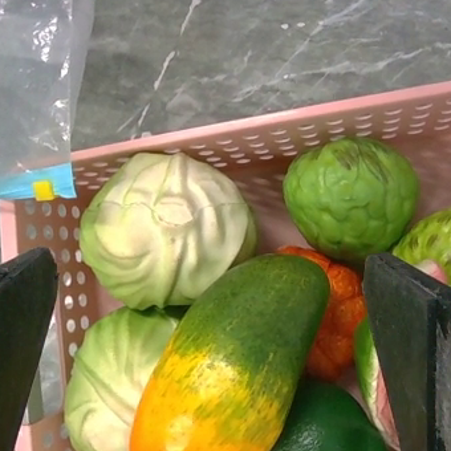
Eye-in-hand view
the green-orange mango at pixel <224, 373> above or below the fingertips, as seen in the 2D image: Below.
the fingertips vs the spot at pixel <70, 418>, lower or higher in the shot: Higher.
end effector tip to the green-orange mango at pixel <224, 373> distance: 3.2 in.
